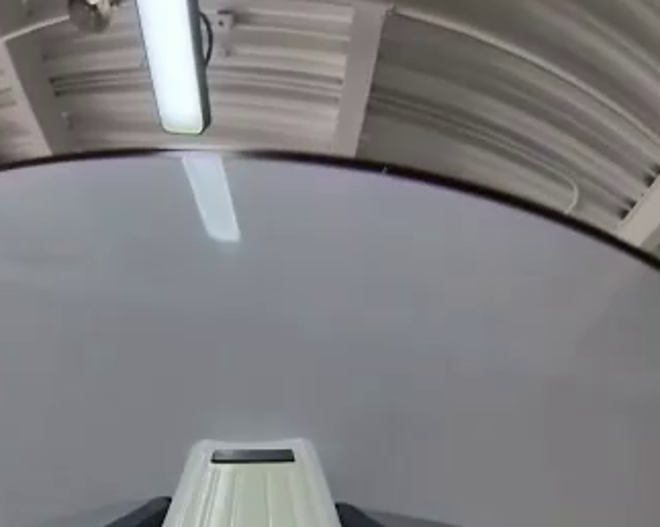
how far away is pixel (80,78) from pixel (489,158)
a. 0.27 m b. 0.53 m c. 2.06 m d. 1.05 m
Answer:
c
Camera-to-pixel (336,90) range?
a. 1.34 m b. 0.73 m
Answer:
a
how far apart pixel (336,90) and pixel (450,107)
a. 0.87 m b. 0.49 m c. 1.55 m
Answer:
b
